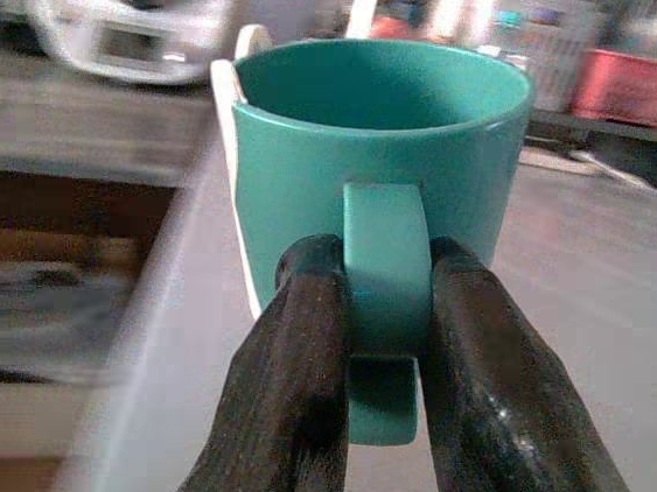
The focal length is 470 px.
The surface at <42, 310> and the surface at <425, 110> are 39.6 inches apart.
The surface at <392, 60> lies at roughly 6.1 inches from the camera.
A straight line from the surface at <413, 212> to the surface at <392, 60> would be 3.6 inches long.
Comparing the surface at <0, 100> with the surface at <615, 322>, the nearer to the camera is the surface at <615, 322>.
